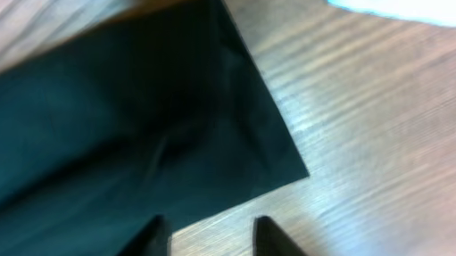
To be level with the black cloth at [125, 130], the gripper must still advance 0.09 meters.
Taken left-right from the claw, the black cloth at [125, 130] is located 0.05 meters to the left.
